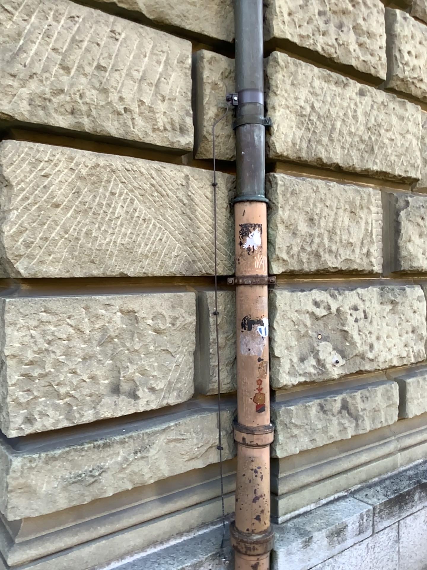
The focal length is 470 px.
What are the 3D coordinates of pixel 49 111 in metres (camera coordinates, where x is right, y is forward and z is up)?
(-0.55, 1.57, 0.56)

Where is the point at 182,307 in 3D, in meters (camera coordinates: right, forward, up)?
(-0.12, 1.90, -0.11)

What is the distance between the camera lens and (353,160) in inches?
91.3

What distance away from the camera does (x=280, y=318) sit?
6.55ft

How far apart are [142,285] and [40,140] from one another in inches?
24.9

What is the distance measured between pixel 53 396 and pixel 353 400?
1.41m

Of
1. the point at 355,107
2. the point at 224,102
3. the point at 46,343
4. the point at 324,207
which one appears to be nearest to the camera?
the point at 46,343

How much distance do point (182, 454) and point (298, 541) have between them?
1.93 ft

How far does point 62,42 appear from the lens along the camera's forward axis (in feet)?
5.23

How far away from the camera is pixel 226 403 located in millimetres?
2062

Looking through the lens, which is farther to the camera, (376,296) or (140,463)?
(376,296)

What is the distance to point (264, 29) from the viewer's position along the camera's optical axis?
199cm

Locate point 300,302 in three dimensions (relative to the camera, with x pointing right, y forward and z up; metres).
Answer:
(0.39, 2.07, -0.11)

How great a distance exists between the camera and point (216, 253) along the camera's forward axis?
6.54ft

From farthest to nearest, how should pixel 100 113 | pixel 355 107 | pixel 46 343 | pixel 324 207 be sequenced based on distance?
pixel 355 107 → pixel 324 207 → pixel 100 113 → pixel 46 343

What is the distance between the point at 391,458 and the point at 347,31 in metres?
2.19

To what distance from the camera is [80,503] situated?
1630 millimetres

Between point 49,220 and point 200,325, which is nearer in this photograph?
point 49,220

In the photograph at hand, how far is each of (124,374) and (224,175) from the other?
0.92 m

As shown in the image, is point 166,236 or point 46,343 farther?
point 166,236

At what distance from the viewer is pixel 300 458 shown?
2139 mm

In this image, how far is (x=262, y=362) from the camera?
1930 mm

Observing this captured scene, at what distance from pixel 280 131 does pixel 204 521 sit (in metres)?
1.68
